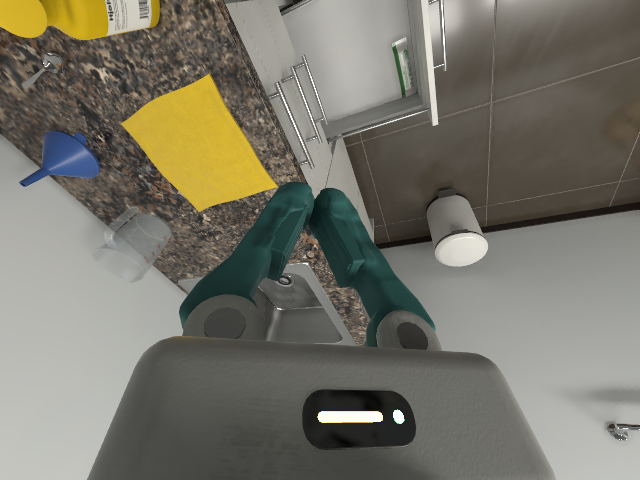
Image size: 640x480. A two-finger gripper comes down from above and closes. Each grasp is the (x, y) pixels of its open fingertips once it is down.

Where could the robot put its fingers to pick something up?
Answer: [[32, 55], [53, 77]]

